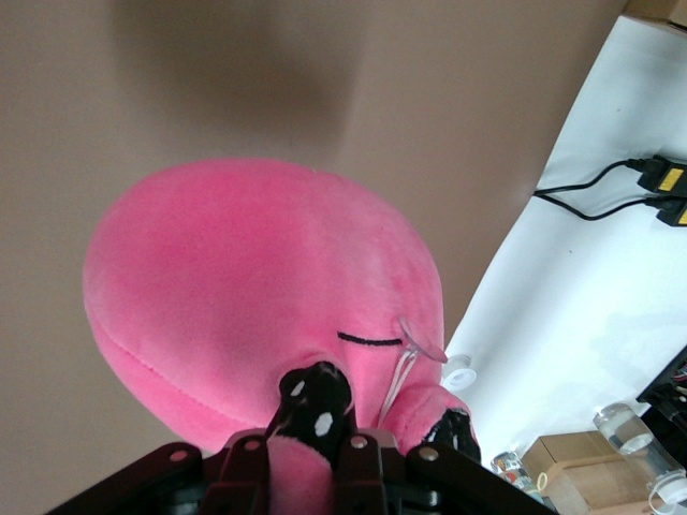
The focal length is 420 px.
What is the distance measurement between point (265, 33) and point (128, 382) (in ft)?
1.049

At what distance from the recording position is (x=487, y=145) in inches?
18.65

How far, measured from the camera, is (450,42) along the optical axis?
401mm

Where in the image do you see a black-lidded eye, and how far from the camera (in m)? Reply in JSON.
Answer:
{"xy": [370, 342], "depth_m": 0.152}

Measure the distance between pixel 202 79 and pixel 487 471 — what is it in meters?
0.382

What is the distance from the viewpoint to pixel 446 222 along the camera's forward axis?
52.2 cm

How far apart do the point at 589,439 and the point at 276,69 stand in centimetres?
101.3

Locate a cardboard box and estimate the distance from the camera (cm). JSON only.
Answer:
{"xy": [580, 460], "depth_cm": 88.6}

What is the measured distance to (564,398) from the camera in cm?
84.1

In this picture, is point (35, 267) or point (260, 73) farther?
point (35, 267)

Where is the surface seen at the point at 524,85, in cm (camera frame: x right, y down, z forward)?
(19.1, -18.7, 44.2)

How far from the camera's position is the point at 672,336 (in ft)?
2.618

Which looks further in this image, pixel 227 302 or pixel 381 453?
pixel 227 302

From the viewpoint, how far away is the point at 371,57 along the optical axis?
39.3 cm

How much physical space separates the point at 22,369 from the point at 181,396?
19.89 inches

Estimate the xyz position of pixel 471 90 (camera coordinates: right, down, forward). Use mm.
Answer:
(132, -177, 432)

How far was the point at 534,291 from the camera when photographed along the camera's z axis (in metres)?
0.635

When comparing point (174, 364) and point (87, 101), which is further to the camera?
point (87, 101)

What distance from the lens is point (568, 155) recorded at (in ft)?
1.663
